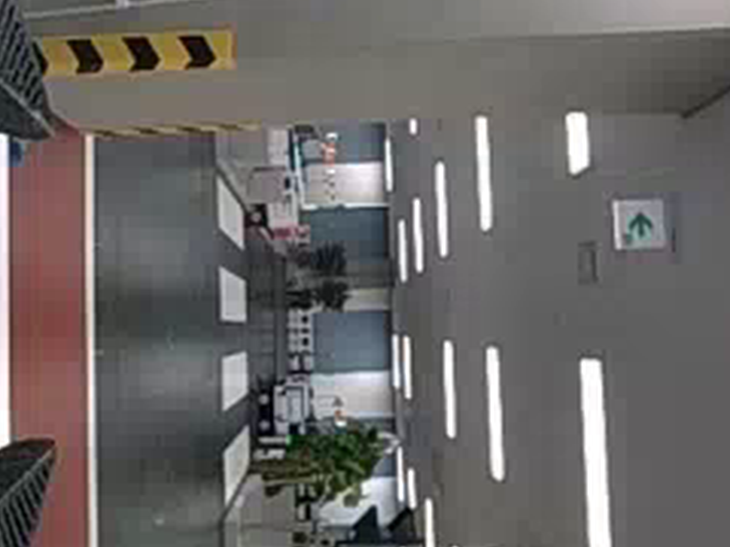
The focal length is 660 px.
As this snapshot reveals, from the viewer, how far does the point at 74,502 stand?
267.8 centimetres

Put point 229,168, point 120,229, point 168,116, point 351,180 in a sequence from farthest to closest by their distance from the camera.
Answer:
1. point 351,180
2. point 229,168
3. point 120,229
4. point 168,116

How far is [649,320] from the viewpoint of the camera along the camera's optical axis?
3.42m

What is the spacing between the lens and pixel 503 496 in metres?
6.31

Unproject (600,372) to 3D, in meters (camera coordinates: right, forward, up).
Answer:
(1.380, 4.022, -0.587)

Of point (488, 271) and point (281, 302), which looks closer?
point (488, 271)

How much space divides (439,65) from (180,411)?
336.2cm

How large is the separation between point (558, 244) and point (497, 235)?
1.65 meters

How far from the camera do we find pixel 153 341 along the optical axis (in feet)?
13.40

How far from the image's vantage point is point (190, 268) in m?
5.26

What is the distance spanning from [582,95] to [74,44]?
194.3 centimetres

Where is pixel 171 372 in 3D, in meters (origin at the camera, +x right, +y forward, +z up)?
(-1.373, 4.563, -0.700)

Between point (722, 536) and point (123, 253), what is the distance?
3.11 metres

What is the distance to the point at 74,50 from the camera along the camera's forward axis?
213.2 centimetres

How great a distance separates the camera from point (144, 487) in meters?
3.75

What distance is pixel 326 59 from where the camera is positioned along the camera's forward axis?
2.24m

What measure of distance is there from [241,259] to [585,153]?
533.8 centimetres

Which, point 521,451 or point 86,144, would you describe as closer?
point 86,144

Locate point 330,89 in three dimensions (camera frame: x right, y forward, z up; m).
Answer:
(-0.140, 2.523, 0.699)

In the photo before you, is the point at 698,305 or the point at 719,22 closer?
the point at 719,22

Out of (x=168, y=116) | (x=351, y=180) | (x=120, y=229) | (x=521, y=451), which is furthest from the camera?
(x=351, y=180)

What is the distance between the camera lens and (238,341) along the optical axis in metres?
8.04

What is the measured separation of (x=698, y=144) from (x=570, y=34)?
109.3cm
